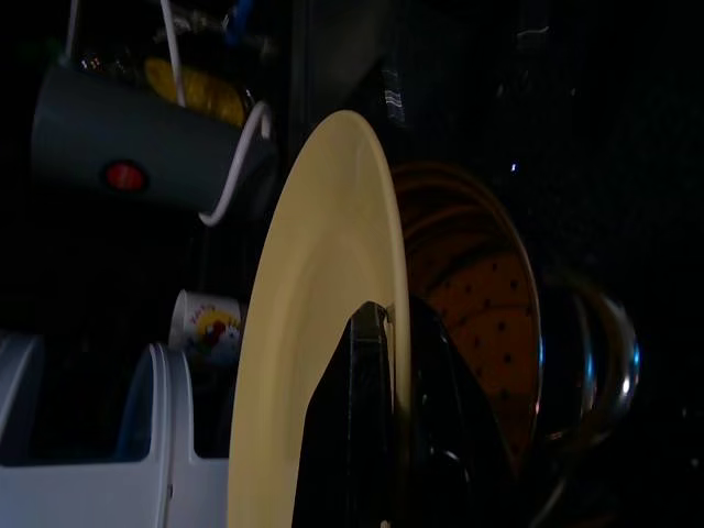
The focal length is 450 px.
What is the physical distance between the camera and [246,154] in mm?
492

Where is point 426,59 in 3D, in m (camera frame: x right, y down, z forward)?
(0.048, -0.135, 0.299)

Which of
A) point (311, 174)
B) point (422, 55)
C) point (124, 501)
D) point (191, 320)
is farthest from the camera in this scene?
point (191, 320)

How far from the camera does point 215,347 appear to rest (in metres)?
0.45

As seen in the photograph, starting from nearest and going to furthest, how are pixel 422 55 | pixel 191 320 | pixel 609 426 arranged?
pixel 609 426
pixel 422 55
pixel 191 320

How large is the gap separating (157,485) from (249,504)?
6.9cm

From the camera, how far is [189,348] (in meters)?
0.44

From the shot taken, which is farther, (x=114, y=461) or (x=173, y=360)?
(x=173, y=360)

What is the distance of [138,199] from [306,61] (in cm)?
29.3

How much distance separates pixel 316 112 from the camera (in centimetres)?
56.0

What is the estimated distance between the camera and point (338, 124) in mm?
160

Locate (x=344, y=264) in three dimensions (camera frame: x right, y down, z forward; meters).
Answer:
(-0.004, 0.002, 0.183)

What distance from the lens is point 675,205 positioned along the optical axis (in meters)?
0.15

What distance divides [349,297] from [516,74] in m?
0.15

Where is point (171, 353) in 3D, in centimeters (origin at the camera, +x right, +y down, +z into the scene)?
(-14.1, 7.2, 34.0)

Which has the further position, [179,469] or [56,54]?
[56,54]

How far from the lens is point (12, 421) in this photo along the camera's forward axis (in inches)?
10.11

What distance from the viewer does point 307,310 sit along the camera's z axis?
0.21 meters

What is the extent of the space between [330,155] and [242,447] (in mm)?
163

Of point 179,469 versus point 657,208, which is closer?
point 657,208

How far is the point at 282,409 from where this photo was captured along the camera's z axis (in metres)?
0.22

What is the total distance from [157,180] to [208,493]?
329mm
